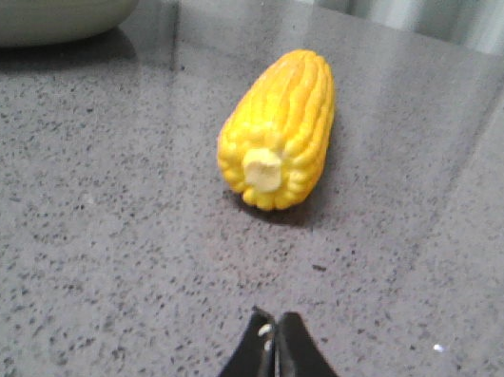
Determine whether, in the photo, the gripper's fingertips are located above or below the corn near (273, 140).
below
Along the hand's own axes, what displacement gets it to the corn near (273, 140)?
0.002 metres to the left, 0.032 metres up, 0.099 metres forward
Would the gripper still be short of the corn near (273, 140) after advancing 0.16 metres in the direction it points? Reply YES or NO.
NO
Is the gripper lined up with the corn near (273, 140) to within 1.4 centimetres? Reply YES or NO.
NO
